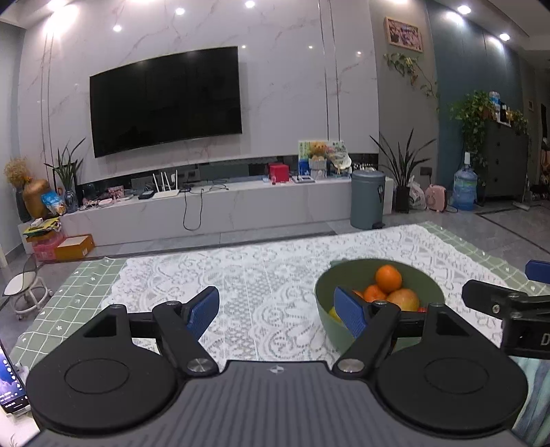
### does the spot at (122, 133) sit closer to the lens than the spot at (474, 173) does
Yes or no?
yes

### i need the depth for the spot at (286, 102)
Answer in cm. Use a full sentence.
In this image, the depth of the spot at (286, 102) is roughly 186 centimeters.

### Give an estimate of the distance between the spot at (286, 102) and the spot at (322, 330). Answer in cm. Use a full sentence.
The Euclidean distance from the spot at (286, 102) to the spot at (322, 330) measures 188 centimeters.

